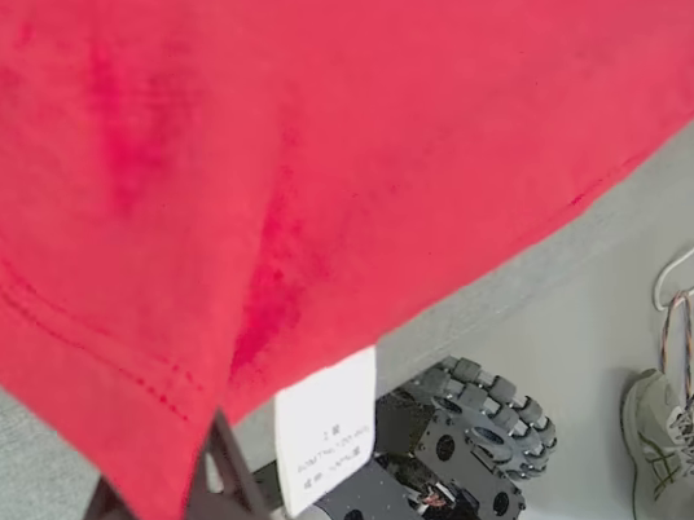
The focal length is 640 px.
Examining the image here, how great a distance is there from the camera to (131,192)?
0.467 feet

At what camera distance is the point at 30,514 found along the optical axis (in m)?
0.155

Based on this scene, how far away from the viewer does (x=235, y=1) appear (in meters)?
0.173

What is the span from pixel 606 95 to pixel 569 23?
0.104 feet

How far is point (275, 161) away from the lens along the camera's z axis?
18.4cm

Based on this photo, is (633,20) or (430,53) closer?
(430,53)

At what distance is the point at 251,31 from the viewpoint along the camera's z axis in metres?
0.177

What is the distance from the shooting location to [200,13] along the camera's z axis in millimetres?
163

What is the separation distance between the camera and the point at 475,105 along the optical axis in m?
0.245

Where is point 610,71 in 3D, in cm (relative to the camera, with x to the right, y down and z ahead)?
(9.7, -7.1, 28.6)

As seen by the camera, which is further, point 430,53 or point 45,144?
point 430,53

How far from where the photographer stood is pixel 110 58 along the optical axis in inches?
5.84

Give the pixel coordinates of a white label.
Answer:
[328,427]

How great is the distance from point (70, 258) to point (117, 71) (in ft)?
0.160

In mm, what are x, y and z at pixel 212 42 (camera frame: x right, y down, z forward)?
(-34, -56, 164)

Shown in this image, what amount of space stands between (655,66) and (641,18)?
0.020 m

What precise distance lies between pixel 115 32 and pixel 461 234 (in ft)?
0.452
